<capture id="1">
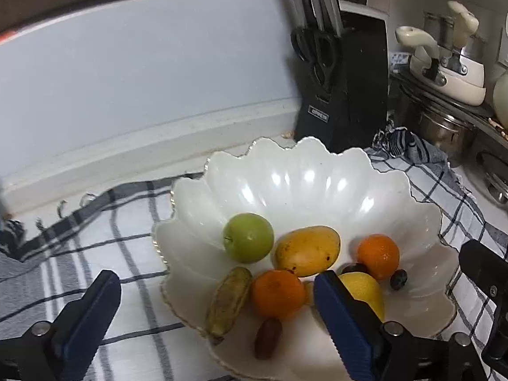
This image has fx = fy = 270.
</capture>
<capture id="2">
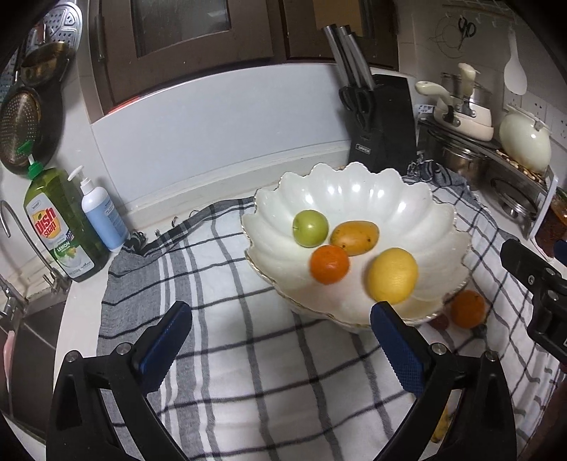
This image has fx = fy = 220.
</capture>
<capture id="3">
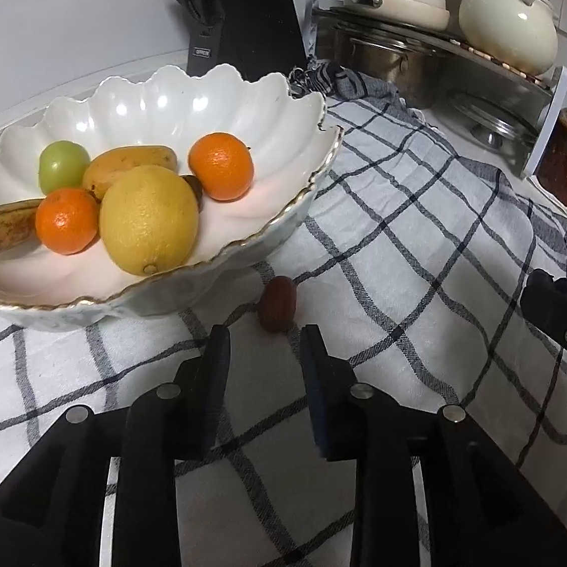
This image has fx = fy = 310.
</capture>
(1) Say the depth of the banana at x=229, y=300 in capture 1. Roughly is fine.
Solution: 7 inches
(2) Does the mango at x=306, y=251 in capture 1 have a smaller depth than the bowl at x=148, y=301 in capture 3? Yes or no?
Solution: no
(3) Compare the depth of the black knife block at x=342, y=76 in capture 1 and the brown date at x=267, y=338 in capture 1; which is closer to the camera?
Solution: the brown date
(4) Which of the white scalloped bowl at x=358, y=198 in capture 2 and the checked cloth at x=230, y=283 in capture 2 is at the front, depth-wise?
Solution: the checked cloth
